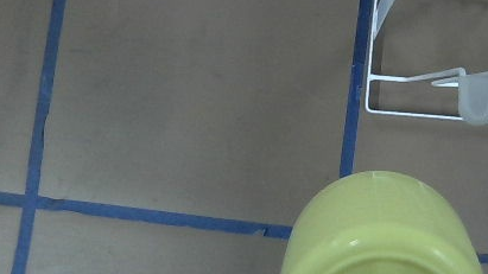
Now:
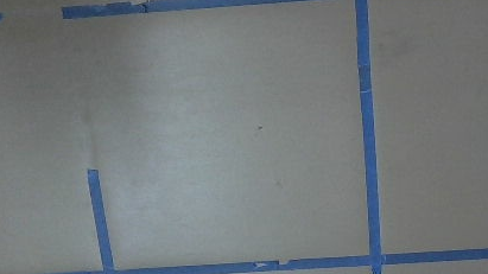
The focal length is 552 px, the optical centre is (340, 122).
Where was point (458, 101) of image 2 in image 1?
out of view
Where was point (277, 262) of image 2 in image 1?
out of view
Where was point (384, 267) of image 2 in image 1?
out of view
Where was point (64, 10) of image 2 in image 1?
out of view
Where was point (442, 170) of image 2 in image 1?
out of view
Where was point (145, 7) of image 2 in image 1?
out of view
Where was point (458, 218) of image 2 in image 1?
out of view
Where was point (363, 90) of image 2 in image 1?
out of view
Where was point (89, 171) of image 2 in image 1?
out of view
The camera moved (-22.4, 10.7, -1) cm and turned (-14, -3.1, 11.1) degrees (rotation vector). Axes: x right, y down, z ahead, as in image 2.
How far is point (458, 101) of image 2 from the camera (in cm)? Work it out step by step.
Match in image 1: out of view, so can't triangulate
Depth by eye ~ 47.1 cm
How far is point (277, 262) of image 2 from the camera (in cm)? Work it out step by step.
Match in image 1: out of view, so can't triangulate
Depth by eye ~ 50.7 cm
